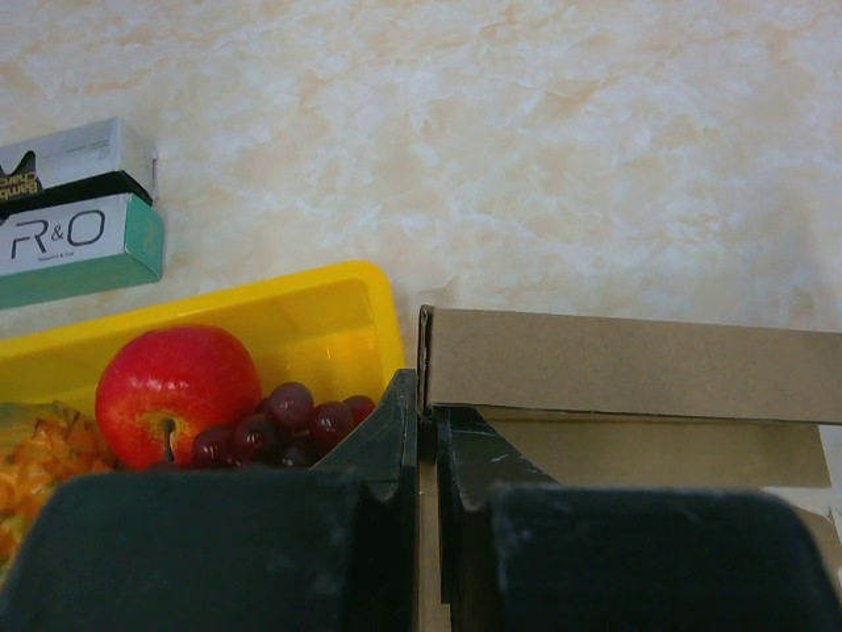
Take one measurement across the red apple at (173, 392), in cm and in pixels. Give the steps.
Actual size ≈ 5.5 cm
Opposite edges: (132, 341), (203, 429)
Apparent size = √((203 − 132)² + (429 − 341)²) = 113 px
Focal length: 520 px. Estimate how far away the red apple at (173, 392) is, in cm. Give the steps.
Distance = focal length × actual size ÷ apparent size = 520 × 5.5 ÷ 113 = 25.3 cm
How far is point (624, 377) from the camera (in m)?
0.107
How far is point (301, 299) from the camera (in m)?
0.276
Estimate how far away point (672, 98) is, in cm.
36.5
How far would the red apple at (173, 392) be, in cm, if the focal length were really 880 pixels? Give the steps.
Distance = focal length × actual size ÷ apparent size = 880 × 5.5 ÷ 113 = 42.8 cm
